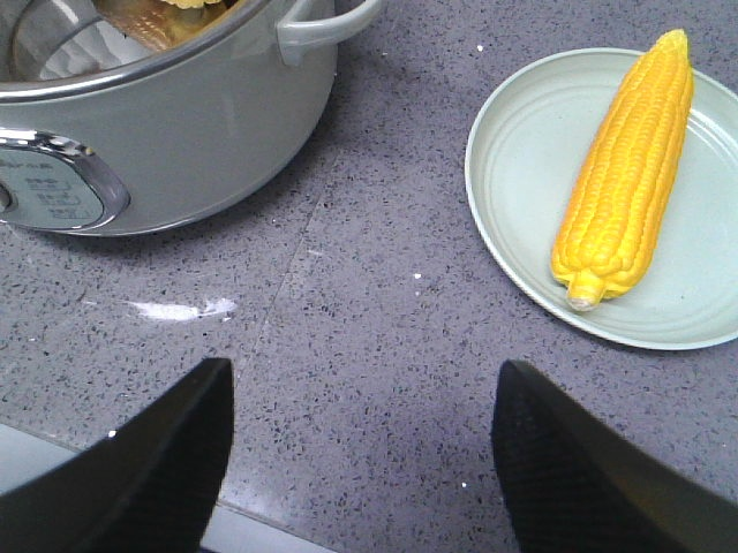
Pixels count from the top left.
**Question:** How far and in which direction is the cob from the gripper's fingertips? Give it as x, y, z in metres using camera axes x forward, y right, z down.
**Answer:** [0.172, 0.122, -0.043]

